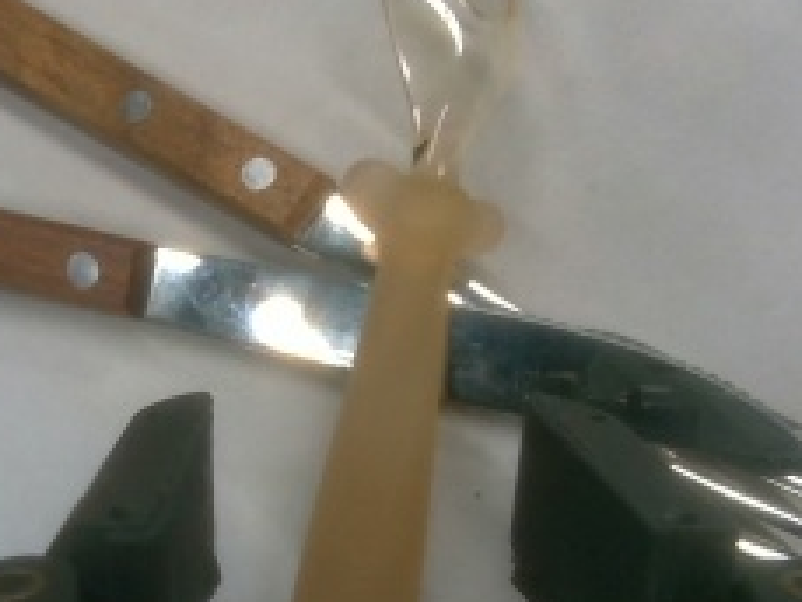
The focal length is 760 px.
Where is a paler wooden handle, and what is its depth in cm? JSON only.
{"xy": [278, 194], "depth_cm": 12.3}
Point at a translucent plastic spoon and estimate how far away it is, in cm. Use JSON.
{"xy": [355, 593], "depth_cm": 10.7}
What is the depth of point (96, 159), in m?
0.143
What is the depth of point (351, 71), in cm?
14.1
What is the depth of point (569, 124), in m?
0.133
